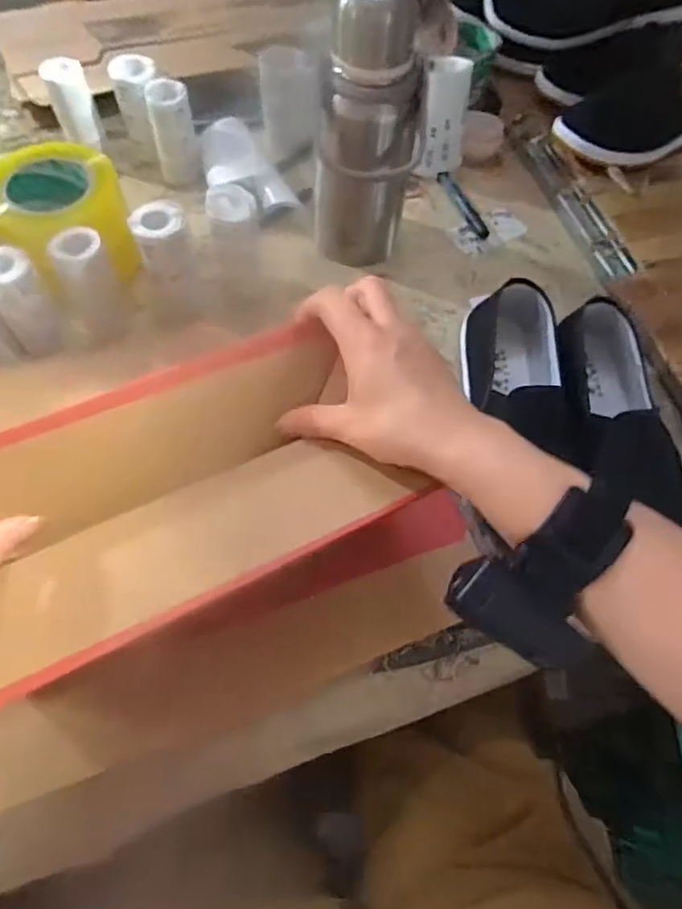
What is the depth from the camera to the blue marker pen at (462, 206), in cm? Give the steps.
Edges: (441, 172), (486, 240)
True span across the view ≈ 9.6 cm
Span in the image = √((486 − 441)² + (240 − 172)²) = 82 px
Focal length ≈ 570 px
Distance = focal length × true span / span in the image = 570 × 9.6 / 82 = 66.7 cm
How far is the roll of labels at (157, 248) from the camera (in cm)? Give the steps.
Edges: (150, 202), (185, 297)
True span across the view ≈ 9.6 cm
Span in the image = √((185 − 150)² + (297 − 202)²) = 101 px
Distance = focal length × true span / span in the image = 570 × 9.6 / 101 = 54.2 cm
